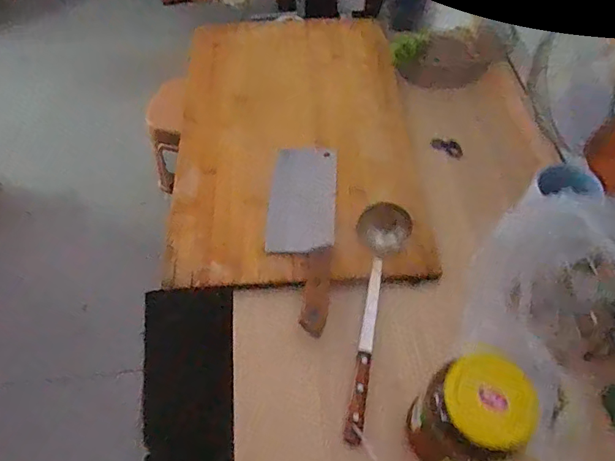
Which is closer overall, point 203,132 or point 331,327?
point 331,327

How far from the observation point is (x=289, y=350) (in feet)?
1.721

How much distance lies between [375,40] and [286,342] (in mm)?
580

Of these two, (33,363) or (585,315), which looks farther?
(33,363)

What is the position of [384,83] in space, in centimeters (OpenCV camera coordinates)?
(13.7, -25.9, 79.0)

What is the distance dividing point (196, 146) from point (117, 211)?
1270 millimetres

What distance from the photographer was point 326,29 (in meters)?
0.856

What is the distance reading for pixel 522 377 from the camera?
1.202 ft

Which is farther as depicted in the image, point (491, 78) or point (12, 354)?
point (12, 354)

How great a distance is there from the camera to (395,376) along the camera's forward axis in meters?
0.519

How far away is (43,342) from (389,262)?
3.928 ft

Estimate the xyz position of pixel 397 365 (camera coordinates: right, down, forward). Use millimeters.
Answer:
(106, 158, 525)

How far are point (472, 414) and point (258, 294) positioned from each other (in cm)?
29.7

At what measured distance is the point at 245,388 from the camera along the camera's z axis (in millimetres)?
514

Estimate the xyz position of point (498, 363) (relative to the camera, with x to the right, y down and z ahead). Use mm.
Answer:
(160, 112, 375)

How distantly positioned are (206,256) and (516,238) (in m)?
0.390

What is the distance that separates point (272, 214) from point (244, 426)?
0.894ft

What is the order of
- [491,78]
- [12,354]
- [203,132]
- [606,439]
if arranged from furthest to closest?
[12,354] > [491,78] > [203,132] > [606,439]

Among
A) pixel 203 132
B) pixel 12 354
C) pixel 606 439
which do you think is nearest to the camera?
pixel 606 439

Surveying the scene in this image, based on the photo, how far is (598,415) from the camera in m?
0.464

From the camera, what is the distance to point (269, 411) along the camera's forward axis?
50.4 centimetres

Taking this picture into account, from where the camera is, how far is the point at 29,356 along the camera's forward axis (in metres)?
1.321

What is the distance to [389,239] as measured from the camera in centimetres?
57.9
